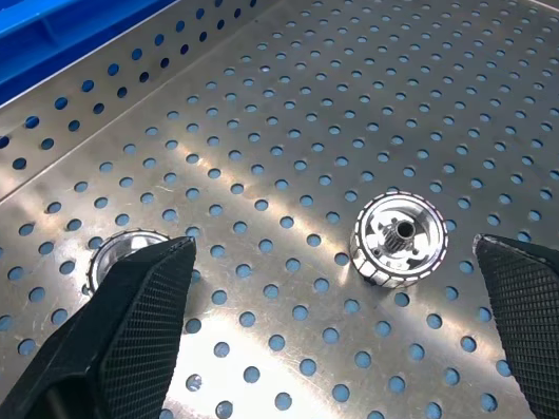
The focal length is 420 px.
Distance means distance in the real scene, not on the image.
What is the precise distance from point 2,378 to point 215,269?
0.096 metres

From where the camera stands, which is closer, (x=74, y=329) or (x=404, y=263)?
(x=74, y=329)

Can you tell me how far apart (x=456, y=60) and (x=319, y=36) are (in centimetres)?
9.8

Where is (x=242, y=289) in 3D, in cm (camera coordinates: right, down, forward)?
(-1.7, 3.7, 19.5)

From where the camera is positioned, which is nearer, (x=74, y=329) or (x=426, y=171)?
(x=74, y=329)

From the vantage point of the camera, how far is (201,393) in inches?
6.73

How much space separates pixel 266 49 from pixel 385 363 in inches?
8.42

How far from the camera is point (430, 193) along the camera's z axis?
22.9 cm

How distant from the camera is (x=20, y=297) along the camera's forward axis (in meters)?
0.189

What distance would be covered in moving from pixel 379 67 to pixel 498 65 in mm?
86

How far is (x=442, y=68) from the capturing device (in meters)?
0.284

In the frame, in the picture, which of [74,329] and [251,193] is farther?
[251,193]

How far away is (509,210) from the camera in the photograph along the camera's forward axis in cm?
22.3

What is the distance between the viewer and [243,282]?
197 mm

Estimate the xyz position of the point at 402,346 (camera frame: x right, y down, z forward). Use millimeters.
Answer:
(54, 60, 182)

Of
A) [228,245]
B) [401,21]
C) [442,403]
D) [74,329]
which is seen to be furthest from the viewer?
[401,21]

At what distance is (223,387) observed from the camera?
17.2 centimetres

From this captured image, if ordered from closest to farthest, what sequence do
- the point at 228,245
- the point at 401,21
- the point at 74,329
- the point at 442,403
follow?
1. the point at 74,329
2. the point at 442,403
3. the point at 228,245
4. the point at 401,21

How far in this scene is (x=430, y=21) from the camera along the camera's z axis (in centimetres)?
31.0

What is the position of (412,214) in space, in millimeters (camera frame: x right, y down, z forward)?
(59, 2, 183)

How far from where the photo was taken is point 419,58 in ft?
0.944

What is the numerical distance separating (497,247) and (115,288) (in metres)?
0.080

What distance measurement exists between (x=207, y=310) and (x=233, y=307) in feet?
0.039
